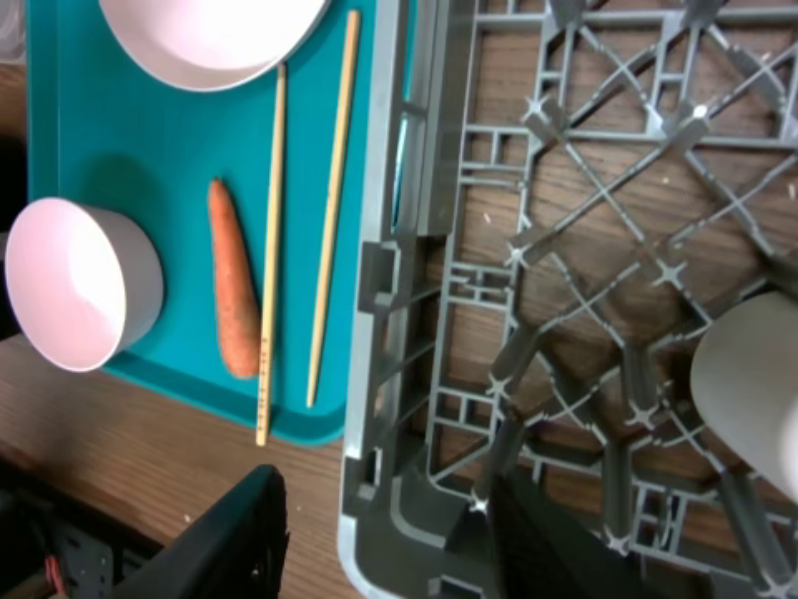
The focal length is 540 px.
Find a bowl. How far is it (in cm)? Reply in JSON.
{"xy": [85, 285], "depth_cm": 41.1}
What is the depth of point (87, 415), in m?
0.455
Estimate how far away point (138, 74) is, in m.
0.368
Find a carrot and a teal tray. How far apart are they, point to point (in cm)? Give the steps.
Carrot: pixel (233, 285), depth ≈ 34.2 cm
Teal tray: pixel (133, 140), depth ≈ 38.0 cm
Offset across the image ≈ 13.2 cm
Depth offset = 38.0 - 34.2 = 3.8 cm
Straight-line distance = √(offset across the image² + depth offset²) = √(13.2² + 3.8²) = 13.7 cm
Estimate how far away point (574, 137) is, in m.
0.257
